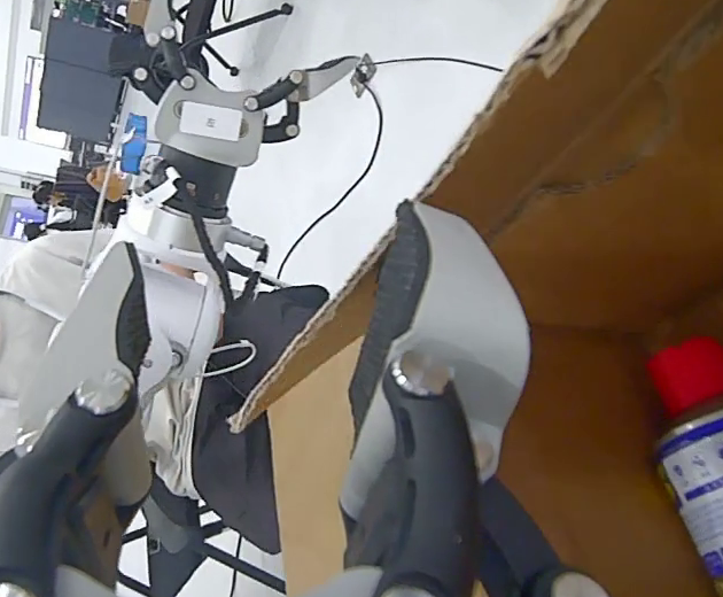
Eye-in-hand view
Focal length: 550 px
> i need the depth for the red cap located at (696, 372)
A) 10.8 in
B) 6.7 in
A) 10.8 in
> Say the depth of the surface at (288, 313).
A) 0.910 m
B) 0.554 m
A) 0.910 m
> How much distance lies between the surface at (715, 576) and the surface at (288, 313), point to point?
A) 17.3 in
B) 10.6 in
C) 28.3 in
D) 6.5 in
C) 28.3 in
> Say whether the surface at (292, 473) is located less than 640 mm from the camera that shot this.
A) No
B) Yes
B) Yes
